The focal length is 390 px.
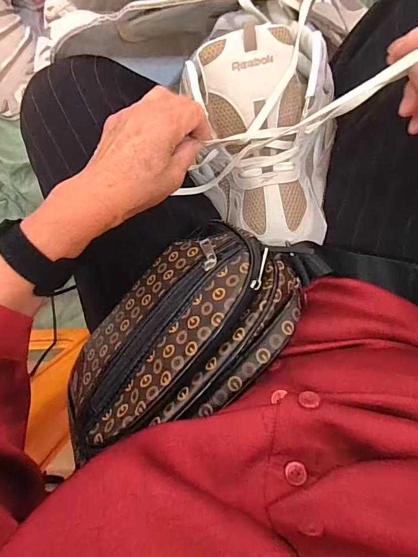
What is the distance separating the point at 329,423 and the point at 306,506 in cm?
4.3

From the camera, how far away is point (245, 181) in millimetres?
392

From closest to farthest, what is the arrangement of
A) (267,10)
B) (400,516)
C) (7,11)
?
(400,516) → (267,10) → (7,11)

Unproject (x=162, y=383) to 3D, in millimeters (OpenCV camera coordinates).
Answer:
(-33, 72, 278)

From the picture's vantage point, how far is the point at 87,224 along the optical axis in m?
0.28

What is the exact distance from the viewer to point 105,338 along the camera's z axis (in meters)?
0.34

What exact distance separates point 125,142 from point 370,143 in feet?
0.79

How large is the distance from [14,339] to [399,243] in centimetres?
34.0

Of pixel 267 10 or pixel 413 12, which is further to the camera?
pixel 267 10

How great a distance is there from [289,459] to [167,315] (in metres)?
0.13

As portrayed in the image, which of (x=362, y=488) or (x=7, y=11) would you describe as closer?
(x=362, y=488)

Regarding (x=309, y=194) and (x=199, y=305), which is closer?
(x=199, y=305)

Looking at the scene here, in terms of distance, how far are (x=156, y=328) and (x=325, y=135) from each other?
27.2 cm

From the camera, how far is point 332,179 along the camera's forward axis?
1.396 ft

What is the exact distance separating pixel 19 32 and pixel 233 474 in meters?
0.83

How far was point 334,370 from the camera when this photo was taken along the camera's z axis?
0.28 m

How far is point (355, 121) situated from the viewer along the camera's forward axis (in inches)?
15.17

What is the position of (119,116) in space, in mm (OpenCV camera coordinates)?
(-71, -128, 295)

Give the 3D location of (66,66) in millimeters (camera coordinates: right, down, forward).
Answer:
(-133, -197, 341)

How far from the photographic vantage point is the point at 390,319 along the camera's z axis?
0.33m

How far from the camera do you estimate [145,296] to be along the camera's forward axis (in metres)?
0.33

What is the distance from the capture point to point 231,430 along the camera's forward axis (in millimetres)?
240

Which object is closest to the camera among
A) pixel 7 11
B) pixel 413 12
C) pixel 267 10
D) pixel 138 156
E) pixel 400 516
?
pixel 400 516
